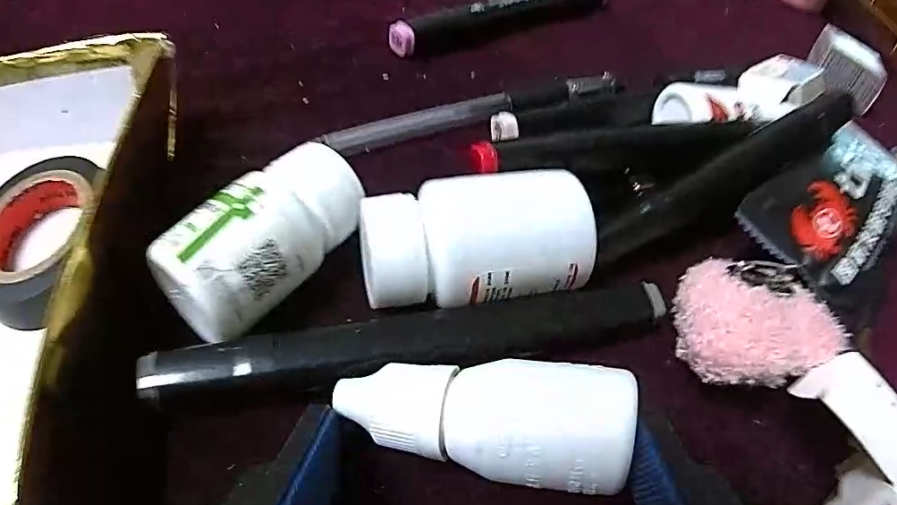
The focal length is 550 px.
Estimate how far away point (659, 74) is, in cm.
24.9
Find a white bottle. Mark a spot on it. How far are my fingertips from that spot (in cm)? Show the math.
Where the fingertips would meet: at (476, 421), depth ~ 13.1 cm
White bottle: at (537, 424), depth ~ 10.8 cm
Ahead = object depth - fingertip depth = 10.8 - 13.1 = -2.3 cm
Right of the fingertips ~ 1.3 cm
Down from the fingertips ~ -0.5 cm
Total distance = sqrt(ahead**2 + right**2 + down**2) = sqrt((-2.3)**2 + 1.3**2 + (-0.5)**2) = 2.7 cm
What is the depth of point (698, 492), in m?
0.08
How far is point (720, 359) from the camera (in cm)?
13.7
